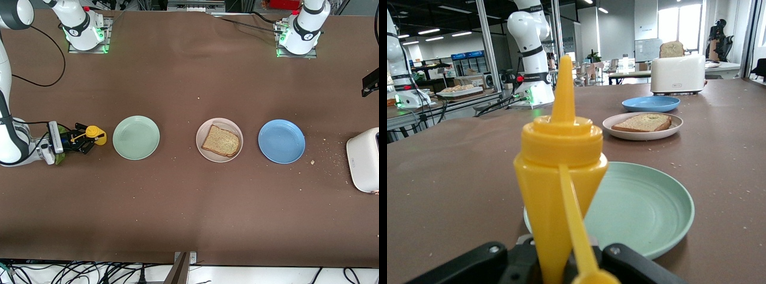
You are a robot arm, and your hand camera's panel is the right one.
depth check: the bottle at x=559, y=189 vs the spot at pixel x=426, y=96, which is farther the spot at pixel x=426, y=96
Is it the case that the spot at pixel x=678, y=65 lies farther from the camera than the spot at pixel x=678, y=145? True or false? true
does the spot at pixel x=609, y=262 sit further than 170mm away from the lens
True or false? false
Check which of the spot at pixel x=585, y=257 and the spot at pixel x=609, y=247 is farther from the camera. the spot at pixel x=609, y=247
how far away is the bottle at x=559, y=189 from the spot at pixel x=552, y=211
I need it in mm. 11mm
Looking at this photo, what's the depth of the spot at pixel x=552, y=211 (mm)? 95mm
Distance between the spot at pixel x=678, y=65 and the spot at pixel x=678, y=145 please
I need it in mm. 665mm
